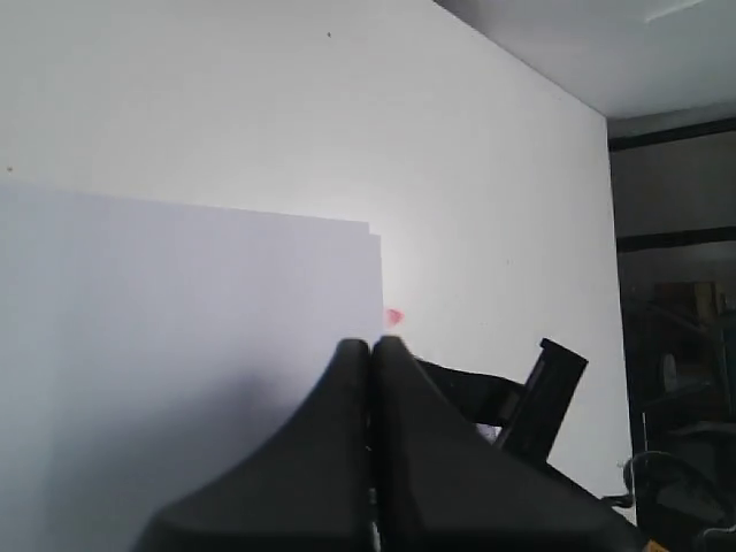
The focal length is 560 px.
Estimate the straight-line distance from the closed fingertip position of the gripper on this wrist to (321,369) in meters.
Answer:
0.280

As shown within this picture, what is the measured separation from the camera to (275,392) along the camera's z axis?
36.2cm

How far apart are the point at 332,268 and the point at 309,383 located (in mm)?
83

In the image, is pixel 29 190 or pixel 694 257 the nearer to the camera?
pixel 29 190

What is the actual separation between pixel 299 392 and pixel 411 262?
15.5 cm

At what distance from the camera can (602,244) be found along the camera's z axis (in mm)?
793

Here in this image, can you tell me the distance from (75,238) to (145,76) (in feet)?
0.333

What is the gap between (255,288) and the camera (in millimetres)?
360

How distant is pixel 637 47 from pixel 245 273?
554mm

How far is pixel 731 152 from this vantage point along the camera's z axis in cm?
215.0

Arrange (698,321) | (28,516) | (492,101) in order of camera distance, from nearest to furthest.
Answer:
1. (28,516)
2. (492,101)
3. (698,321)

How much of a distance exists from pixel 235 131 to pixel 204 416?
175mm

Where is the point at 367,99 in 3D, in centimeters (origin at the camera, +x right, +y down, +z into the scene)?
(0.1, -12.5, 46.7)

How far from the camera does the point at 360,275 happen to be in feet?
1.413

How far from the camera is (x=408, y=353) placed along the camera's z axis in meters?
0.107

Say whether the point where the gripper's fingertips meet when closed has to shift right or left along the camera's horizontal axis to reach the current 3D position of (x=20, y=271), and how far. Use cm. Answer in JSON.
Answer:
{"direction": "left", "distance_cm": 16.1}

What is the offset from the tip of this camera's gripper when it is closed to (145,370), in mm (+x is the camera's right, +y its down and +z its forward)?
(-118, 32, 183)

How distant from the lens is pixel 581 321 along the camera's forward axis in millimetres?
716

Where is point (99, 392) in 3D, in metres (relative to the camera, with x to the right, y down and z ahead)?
(-0.132, 0.071, 0.284)

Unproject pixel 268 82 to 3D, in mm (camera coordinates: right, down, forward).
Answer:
(-67, -115, 389)

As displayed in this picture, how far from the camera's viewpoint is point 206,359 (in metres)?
0.329

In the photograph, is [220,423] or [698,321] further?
[698,321]

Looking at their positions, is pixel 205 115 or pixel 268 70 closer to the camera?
pixel 205 115

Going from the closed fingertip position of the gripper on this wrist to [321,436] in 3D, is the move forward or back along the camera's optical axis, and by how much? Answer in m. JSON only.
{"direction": "back", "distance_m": 0.042}

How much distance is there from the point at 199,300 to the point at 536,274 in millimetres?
426

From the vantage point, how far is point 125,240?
30.2 centimetres

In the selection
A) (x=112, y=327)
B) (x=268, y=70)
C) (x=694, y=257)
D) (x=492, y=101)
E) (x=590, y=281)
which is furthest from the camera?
(x=694, y=257)
